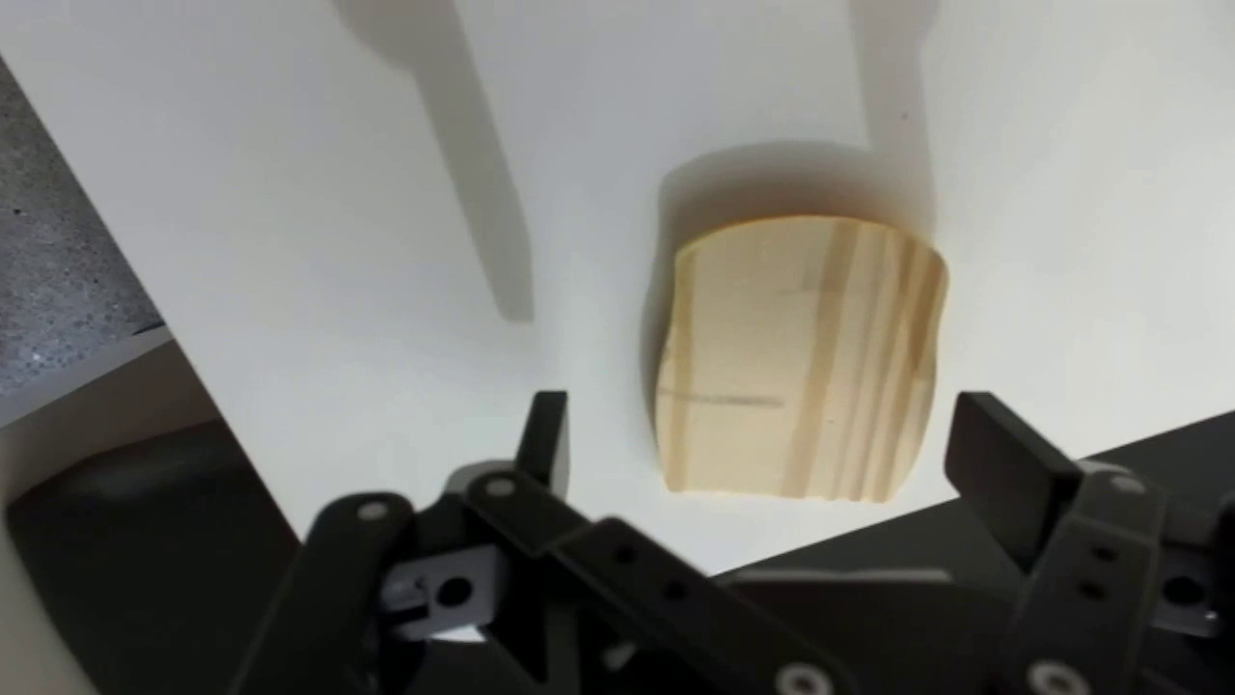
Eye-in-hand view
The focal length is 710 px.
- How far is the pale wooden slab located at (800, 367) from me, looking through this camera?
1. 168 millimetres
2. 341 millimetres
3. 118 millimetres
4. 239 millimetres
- 1. 168 millimetres
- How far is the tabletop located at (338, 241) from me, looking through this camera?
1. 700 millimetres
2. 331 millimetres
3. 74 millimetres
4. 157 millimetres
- 4. 157 millimetres
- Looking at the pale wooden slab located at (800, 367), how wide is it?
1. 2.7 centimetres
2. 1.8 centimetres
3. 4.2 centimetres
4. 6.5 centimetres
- 4. 6.5 centimetres
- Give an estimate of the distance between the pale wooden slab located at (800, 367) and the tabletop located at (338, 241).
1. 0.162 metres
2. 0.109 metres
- 2. 0.109 metres
